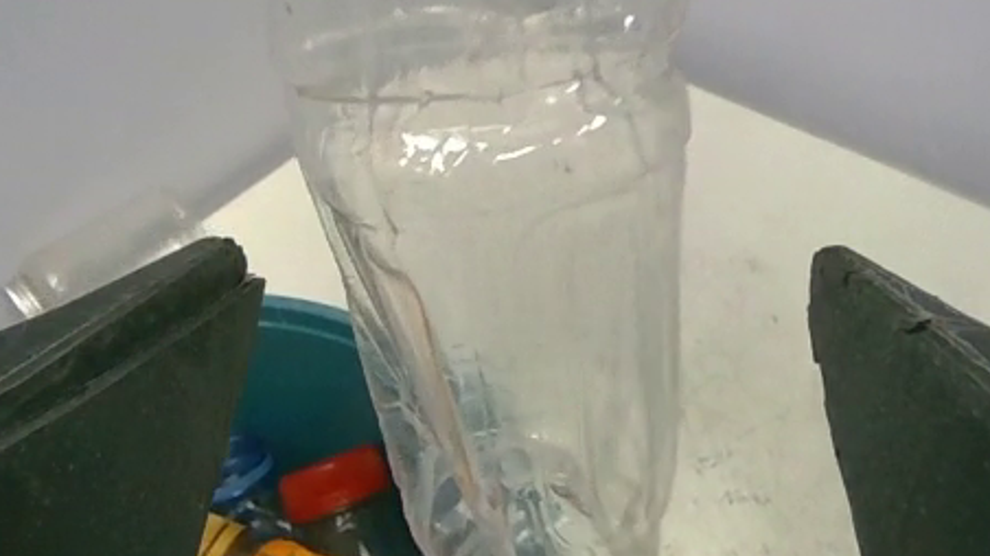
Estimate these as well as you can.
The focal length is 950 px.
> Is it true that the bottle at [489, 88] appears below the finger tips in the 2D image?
no
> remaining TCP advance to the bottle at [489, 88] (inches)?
0.3
